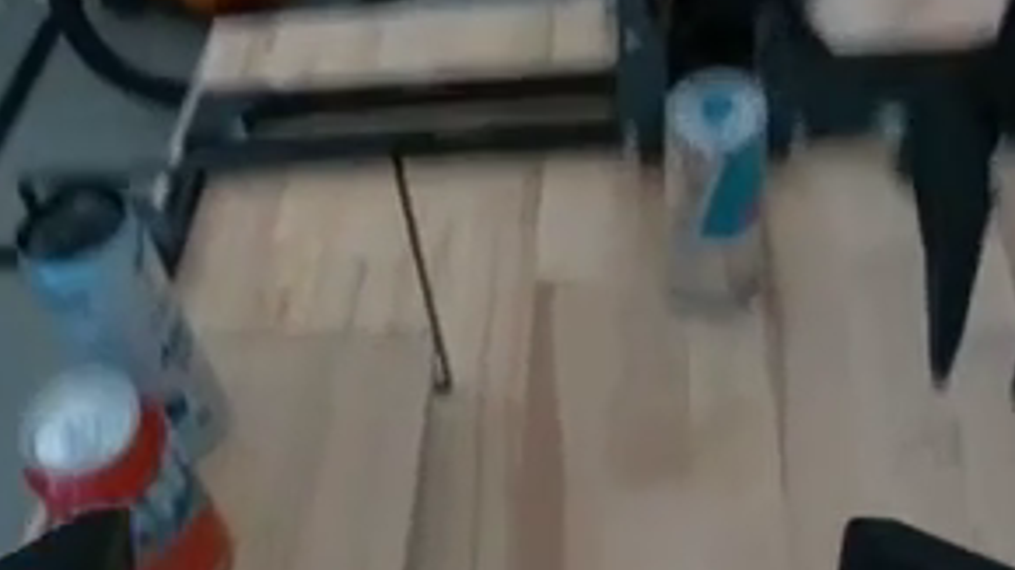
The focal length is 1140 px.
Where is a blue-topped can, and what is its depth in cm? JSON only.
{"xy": [715, 103], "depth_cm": 59.7}
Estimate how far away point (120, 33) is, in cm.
256.7
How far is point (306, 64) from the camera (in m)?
0.90
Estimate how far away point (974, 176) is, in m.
0.36
